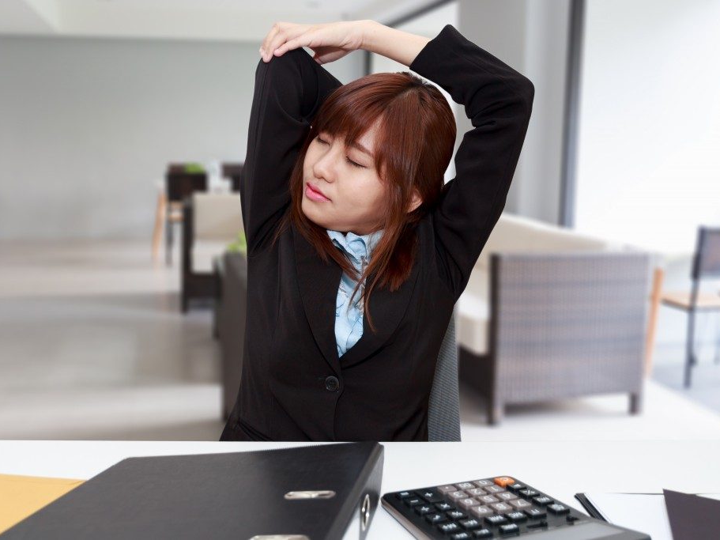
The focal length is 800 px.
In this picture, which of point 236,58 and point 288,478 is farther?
point 236,58

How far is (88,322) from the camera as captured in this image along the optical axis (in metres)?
5.34

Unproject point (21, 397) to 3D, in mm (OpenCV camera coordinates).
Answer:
(-1578, 594, 3716)

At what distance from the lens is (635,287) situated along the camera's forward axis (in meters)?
3.47

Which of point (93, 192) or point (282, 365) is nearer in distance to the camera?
point (282, 365)

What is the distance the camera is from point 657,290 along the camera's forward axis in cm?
427

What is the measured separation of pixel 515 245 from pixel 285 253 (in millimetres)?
3653

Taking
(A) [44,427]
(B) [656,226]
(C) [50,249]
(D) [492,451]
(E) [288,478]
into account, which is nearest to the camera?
(E) [288,478]

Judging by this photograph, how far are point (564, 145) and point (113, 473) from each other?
4.82m

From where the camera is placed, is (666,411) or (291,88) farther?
(666,411)

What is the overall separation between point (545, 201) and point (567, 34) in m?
1.08

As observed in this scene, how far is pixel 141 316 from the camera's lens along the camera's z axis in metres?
5.59

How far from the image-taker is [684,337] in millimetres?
4970

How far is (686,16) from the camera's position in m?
4.94

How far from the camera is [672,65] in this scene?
196 inches

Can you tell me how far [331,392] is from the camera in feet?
3.35

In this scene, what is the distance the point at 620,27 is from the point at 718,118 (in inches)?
32.5

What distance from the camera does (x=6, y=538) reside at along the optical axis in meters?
0.52

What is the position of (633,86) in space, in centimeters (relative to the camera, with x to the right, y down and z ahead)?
(173, -116, 508)

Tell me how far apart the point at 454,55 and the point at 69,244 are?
376 inches

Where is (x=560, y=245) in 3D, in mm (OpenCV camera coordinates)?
(993, -121, 3968)

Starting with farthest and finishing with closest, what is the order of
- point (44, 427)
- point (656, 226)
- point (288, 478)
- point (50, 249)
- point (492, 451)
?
point (50, 249), point (656, 226), point (44, 427), point (492, 451), point (288, 478)

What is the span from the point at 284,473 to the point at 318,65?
65 centimetres
